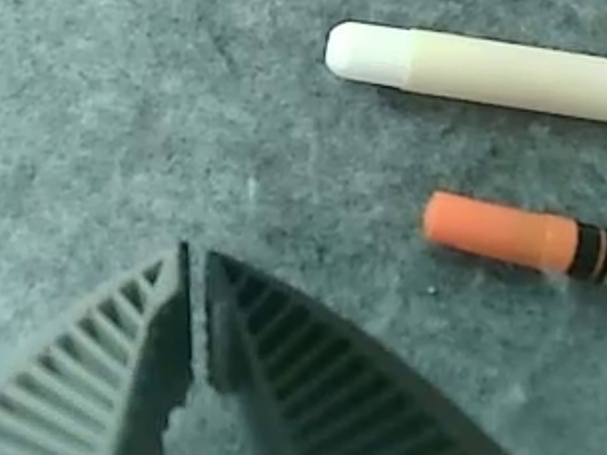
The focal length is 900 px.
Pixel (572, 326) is 0 inches above the table.
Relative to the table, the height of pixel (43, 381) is 2 inches.
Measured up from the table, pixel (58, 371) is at 2 inches.
